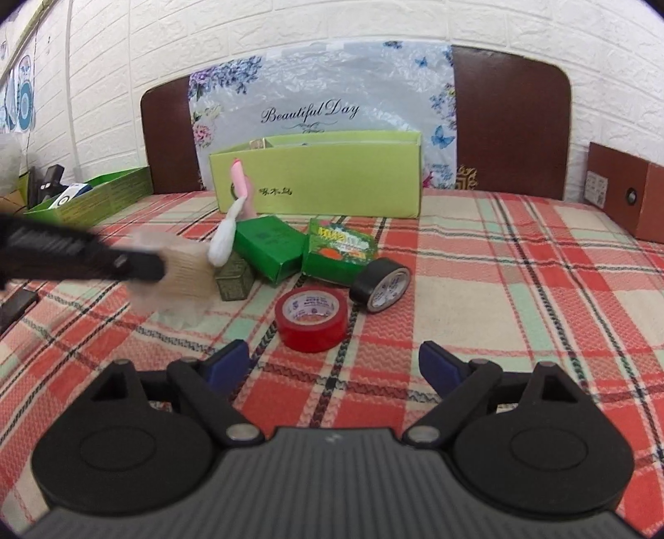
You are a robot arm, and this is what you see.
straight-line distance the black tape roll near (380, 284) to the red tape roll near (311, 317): 5.1 centimeters
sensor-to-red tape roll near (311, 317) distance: 19.0 centimeters
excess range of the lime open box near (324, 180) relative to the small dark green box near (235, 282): 12.4 centimeters
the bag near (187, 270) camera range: 19.6 centimeters
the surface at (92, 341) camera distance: 19.1 centimeters
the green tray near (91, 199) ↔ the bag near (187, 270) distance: 46.6 centimeters
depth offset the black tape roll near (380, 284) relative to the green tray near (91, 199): -24.8 centimeters
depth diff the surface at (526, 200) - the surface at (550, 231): 8.5 centimeters
